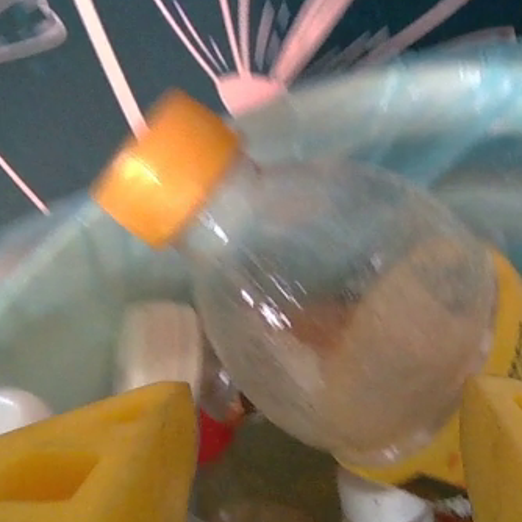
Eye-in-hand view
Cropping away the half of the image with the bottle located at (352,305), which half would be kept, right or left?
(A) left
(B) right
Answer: A
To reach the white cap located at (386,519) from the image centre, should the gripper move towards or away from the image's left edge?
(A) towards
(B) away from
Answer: B
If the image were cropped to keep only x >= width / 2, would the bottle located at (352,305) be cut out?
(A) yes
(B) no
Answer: B
